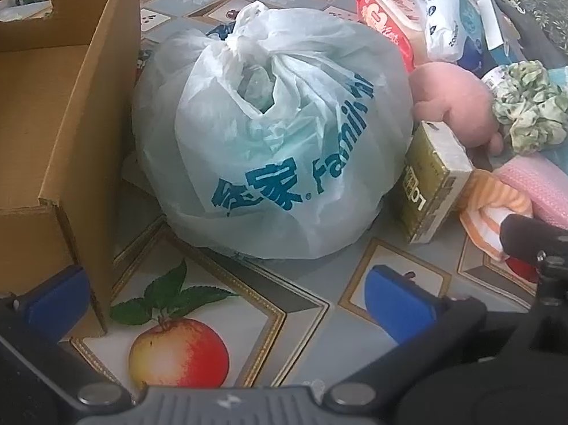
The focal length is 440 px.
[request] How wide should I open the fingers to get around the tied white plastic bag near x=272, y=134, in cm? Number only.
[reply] 19.3
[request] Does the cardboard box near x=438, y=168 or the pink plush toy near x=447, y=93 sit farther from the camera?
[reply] pink plush toy
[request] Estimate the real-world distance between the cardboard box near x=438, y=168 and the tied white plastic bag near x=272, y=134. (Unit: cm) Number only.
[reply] 11.7
